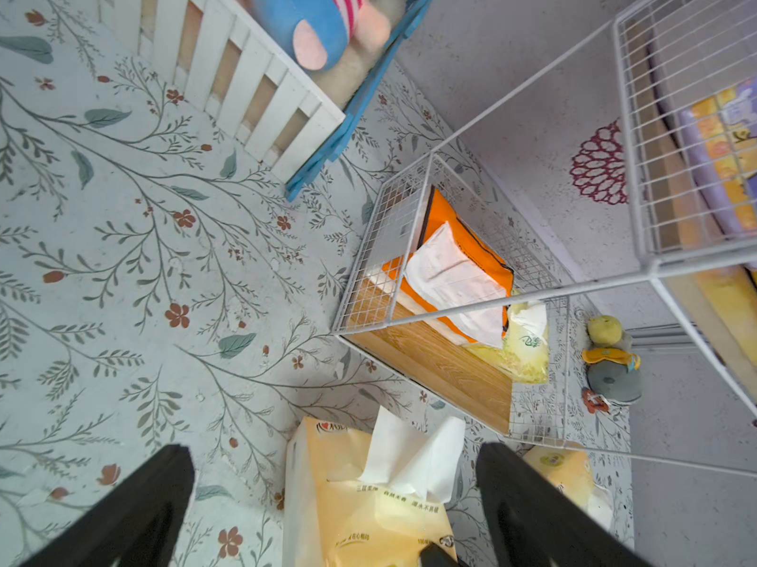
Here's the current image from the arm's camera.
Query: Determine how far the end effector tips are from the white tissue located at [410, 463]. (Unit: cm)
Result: 14.7
